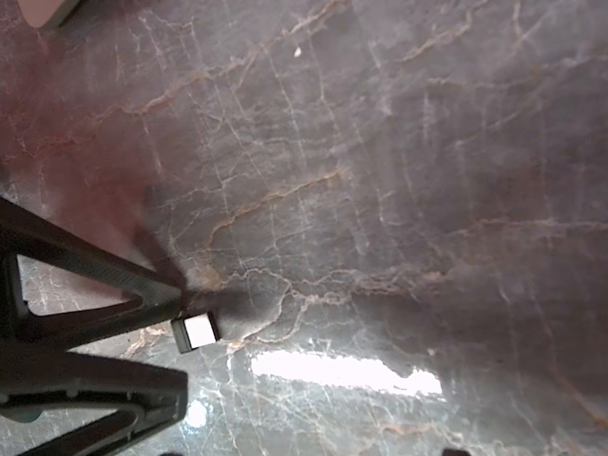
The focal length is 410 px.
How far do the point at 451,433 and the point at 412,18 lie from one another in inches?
4.82

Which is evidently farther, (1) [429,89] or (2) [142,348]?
(2) [142,348]

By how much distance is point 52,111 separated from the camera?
0.197m

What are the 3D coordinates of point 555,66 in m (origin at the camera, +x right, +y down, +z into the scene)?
(0.068, -0.040, 0.110)

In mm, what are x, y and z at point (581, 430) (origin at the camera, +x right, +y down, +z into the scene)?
(80, 55, 114)

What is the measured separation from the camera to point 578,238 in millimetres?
111

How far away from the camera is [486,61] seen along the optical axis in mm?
117

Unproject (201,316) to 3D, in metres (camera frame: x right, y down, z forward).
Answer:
(-0.042, 0.035, 0.167)

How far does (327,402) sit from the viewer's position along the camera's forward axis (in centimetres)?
14.8

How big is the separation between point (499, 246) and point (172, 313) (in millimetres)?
127

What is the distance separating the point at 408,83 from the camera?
12.7 cm

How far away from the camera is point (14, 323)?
0.152 m

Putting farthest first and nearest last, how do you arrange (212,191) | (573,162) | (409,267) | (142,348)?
(142,348) → (212,191) → (409,267) → (573,162)

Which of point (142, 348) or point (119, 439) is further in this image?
point (142, 348)

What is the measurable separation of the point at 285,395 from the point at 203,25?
135mm

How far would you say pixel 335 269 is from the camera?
0.466 ft

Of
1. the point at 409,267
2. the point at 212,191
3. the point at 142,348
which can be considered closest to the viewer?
the point at 409,267

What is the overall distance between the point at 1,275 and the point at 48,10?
0.350 feet

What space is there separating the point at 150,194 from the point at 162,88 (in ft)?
0.134

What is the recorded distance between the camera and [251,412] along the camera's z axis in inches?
6.41

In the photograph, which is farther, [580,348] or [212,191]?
[212,191]

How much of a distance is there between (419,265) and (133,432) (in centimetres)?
10.1

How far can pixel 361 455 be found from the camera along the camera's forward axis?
0.472 ft
